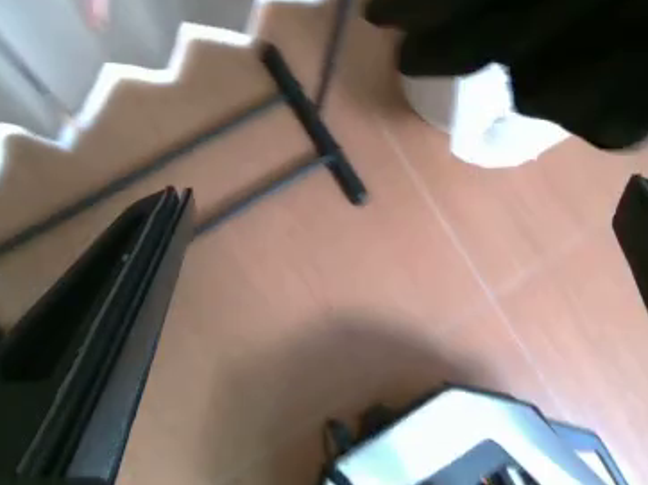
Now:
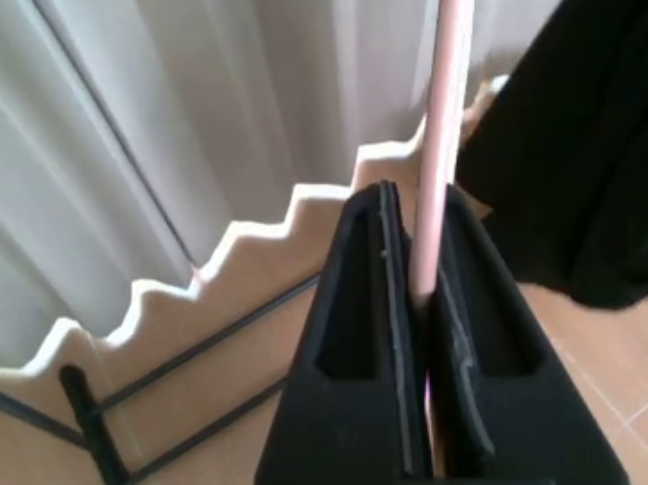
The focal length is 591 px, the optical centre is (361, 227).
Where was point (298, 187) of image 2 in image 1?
[185, 27]
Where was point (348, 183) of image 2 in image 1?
[245, 28]
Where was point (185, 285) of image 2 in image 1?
[52, 134]
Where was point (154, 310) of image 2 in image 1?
[20, 157]
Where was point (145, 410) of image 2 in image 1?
[15, 267]
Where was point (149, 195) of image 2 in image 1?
out of view
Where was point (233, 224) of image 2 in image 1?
[108, 66]
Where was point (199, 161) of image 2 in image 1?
[61, 0]
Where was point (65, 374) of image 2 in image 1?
out of view
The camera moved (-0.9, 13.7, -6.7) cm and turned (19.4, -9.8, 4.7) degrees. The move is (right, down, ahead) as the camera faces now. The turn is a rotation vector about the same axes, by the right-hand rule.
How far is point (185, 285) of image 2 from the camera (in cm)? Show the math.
Same point in image 1: (52, 134)
Lens distortion: small
With the camera's turn undone = (52, 134) rotated by (-19.4, 9.8, -4.7) degrees = (171, 356)
Parallax in y = 356 − 285 = 71 px
Pixels from centre = 356 − 227 = 129 px
Depth = (focal length × move down − pixels from centre × move ahead) / parallax = (591 × 13.7 − 129 × (-6.7)) / 71 = (8096.7 − (-864.3)) / 71 = 8961 / 71 = 126.2 cm
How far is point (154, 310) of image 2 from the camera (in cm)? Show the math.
Same point in image 1: (20, 157)
Lens distortion: small
With the camera's turn undone = (20, 157) rotated by (-19.4, 9.8, -4.7) degrees = (142, 380)
Parallax in y = 380 − 310 = 70 px
Pixels from centre = 380 − 227 = 153 px
Depth = (focal length × move down − pixels from centre × move ahead) / parallax = (591 × 13.7 − 153 × (-6.7)) / 70 = (8096.7 − (-1025.1)) / 70 = 9121.8 / 70 = 130.3 cm
